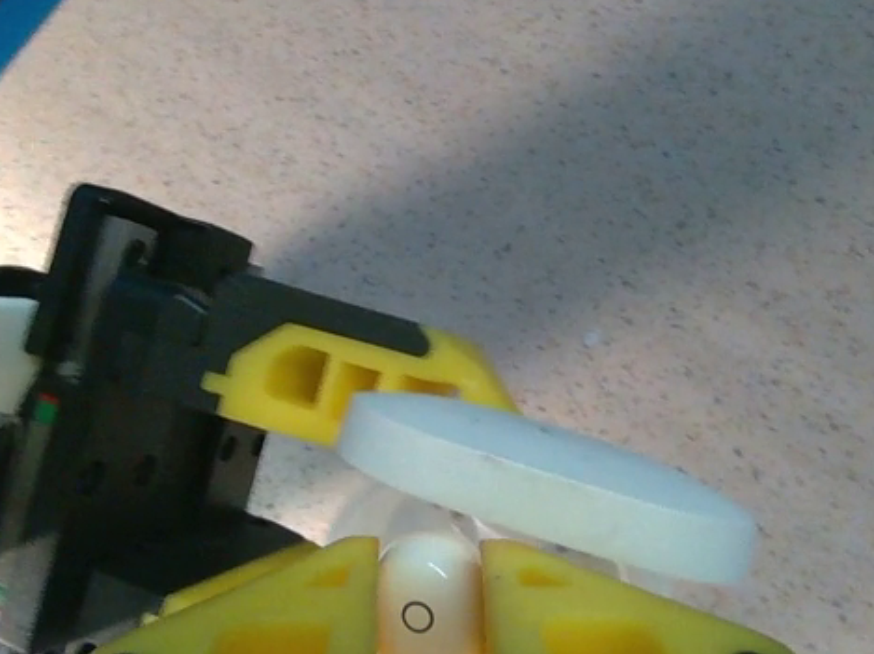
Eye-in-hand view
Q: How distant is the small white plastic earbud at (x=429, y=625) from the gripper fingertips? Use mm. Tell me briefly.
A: Looks like 7 millimeters.
